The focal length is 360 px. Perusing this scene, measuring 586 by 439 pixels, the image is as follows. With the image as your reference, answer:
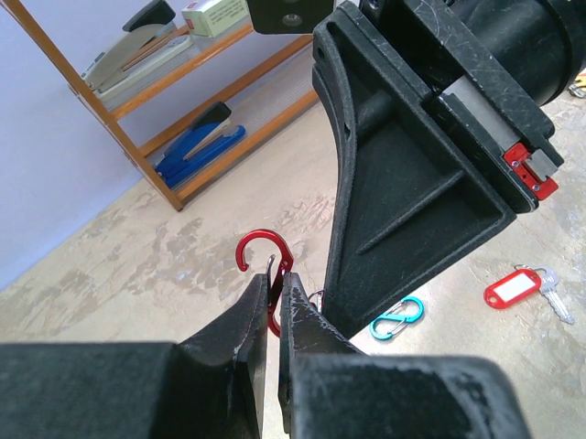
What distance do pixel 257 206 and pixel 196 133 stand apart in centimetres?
16.2

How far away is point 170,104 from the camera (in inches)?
24.33

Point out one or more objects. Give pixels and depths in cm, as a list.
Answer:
- red-tagged key (511, 288): 30.0 cm

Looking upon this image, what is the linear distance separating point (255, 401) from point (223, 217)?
409 millimetres

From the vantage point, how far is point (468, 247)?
0.128m

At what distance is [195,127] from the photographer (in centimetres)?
52.6

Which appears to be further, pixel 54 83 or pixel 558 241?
pixel 54 83

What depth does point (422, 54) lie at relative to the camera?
0.426 ft

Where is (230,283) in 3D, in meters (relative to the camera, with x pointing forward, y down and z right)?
(0.396, 0.067, -0.075)

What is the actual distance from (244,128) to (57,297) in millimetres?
356

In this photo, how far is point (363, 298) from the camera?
13.8cm

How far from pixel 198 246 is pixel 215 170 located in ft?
0.392

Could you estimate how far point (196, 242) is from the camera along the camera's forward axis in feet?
1.492

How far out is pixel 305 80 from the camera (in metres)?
0.635

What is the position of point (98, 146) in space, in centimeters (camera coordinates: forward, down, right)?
(56.4, -12.1, -31.8)

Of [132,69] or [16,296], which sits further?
[16,296]

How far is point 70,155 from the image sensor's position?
21.29 inches

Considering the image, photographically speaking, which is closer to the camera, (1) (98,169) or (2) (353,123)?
(2) (353,123)
